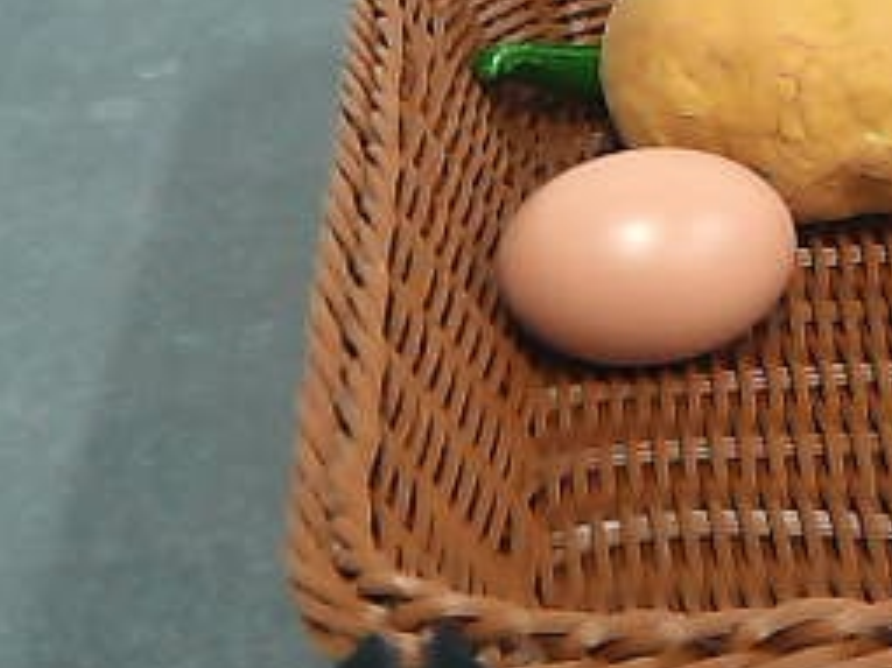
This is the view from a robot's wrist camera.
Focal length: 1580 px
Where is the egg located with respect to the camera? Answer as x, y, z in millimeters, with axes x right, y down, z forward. (45, -8, 305)
